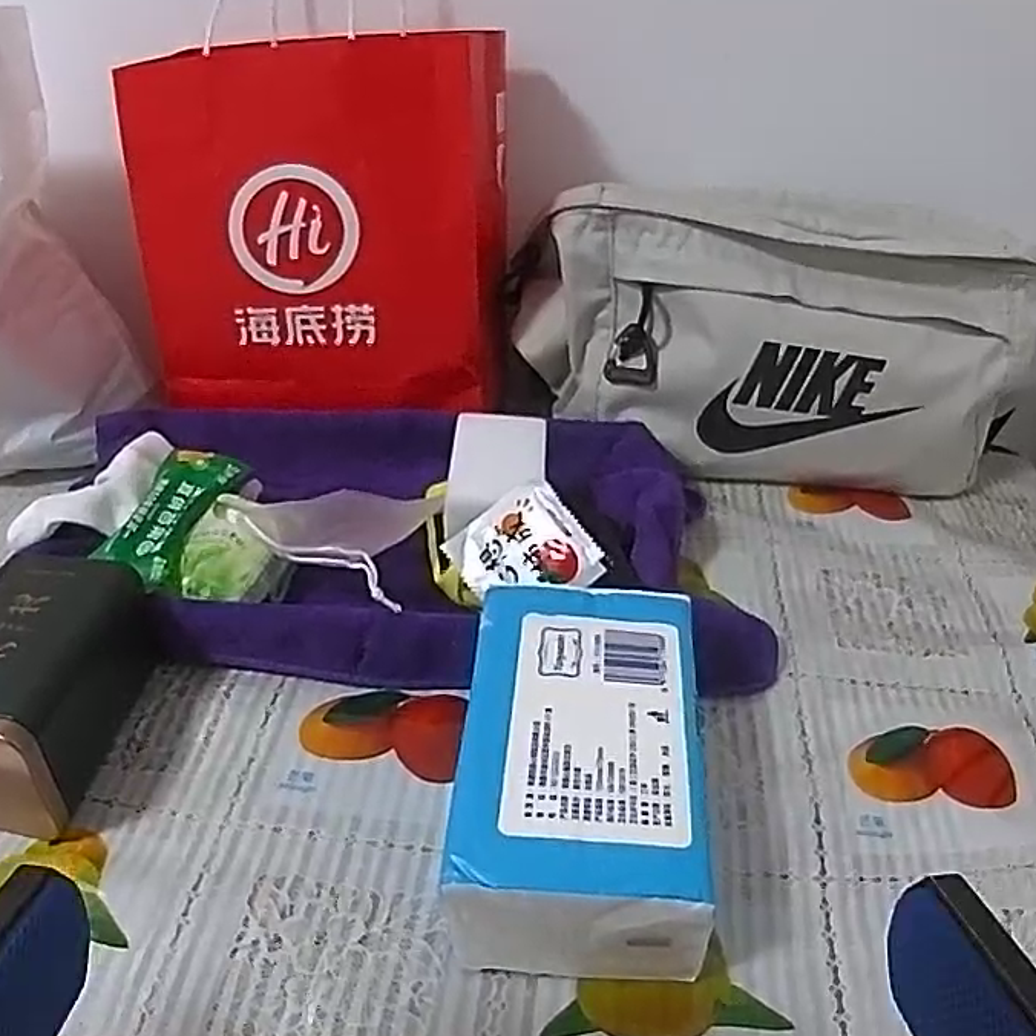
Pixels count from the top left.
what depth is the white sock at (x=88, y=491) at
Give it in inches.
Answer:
19.2 in
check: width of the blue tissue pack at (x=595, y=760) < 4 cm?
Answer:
no
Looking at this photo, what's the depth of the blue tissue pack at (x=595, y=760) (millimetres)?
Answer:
325 mm
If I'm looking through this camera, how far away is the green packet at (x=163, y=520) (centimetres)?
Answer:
48.3 cm
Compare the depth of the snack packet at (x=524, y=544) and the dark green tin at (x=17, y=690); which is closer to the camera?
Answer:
the dark green tin
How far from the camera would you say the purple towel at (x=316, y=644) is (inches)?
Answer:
17.1 in
